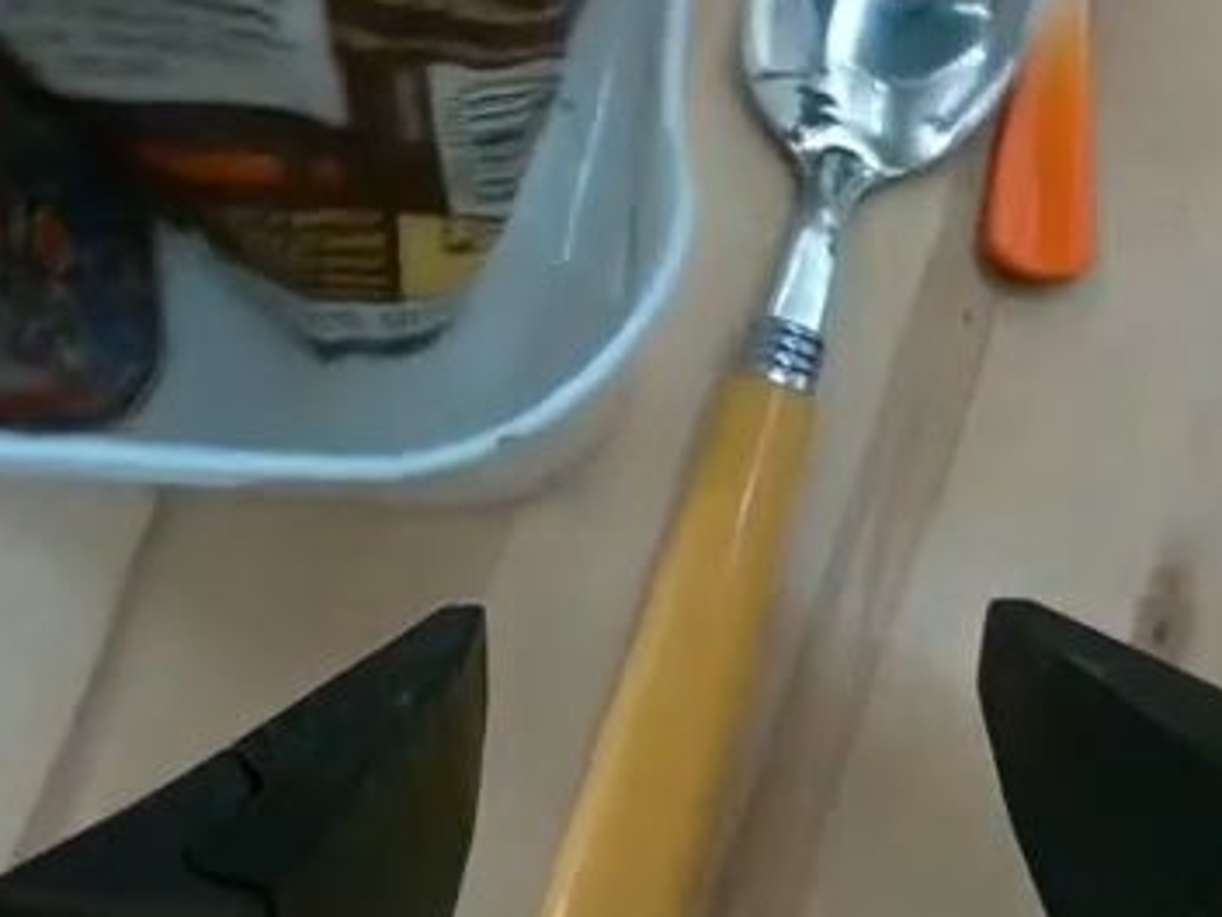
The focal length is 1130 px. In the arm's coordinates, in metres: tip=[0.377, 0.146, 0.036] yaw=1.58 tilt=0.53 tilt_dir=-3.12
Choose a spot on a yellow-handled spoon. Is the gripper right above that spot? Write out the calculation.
Yellow-handled spoon: pixel (682, 686)
Going straight down, the gripper lands at: (714, 651)
Gap right in the image ≈ -0.005 m
Gap up in the image ≈ -0.005 m
Image right, in the arm's axes = (cos(yaw), sin(yaw)) = (cos(1.58), sin(1.58)) = (-0.009, 1.000)
Image up, in the arm's axes = (-sin(yaw), cos(yaw)) = (-1.000, -0.009)
Move = gap right · image right + gap up · image up = -0.005 · (-0.009, 1.000) + (-0.005) · (-1.000, -0.009) = (0.005, -0.005) m
Target = tip + move = (0.377, 0.146) + (0.005, -0.005) = (0.382, 0.141) m
Length of the move = √(0.005² + (-0.005)²) = 0.007 m
Lined up (within 0.02 m)? 0.007 < 0.02, so yes
